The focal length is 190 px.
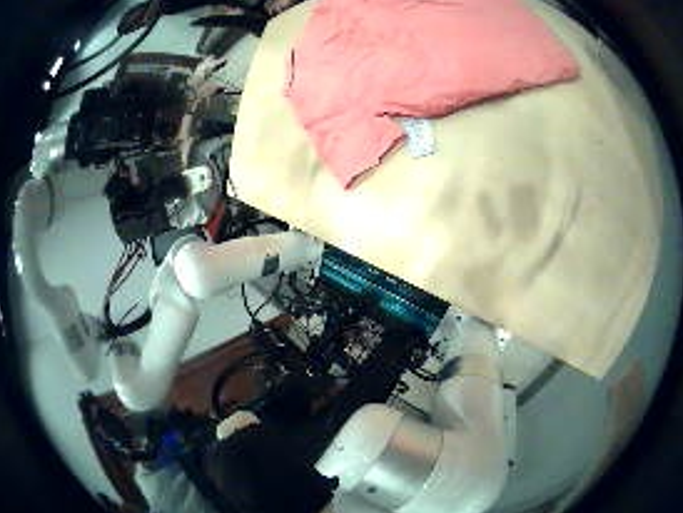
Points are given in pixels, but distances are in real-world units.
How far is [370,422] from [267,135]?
0.639m

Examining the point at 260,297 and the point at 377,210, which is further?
the point at 260,297

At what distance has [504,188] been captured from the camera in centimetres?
20.4

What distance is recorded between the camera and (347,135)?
0.326 meters

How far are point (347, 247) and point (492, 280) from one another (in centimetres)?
27.0

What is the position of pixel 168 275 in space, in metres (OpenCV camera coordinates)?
(-0.314, 0.036, 0.261)

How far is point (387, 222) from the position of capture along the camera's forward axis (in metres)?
0.326

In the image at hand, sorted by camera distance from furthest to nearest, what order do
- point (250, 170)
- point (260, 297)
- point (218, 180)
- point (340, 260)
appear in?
point (260, 297), point (218, 180), point (250, 170), point (340, 260)

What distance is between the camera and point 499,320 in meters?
0.240

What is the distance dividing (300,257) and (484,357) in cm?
41.5

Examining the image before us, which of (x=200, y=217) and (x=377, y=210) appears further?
(x=200, y=217)

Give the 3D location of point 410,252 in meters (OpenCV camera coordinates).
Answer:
(0.118, -0.006, 0.314)

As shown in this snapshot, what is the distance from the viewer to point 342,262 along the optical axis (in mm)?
462

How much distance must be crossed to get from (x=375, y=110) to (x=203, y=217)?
146.9 cm

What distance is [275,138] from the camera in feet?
1.448

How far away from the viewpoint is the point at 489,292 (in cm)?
24.6

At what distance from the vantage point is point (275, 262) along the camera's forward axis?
1.310ft
